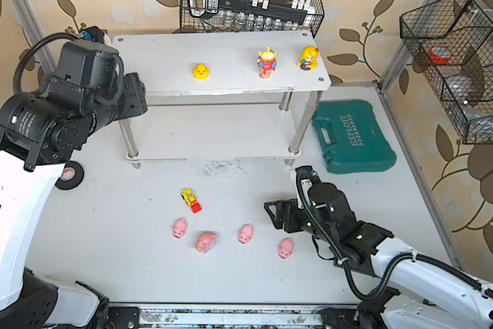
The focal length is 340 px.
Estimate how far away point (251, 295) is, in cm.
79.3
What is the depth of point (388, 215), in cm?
91.2
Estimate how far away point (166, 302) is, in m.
0.788
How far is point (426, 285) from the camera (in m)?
0.508
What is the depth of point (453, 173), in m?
0.933
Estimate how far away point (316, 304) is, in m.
0.781
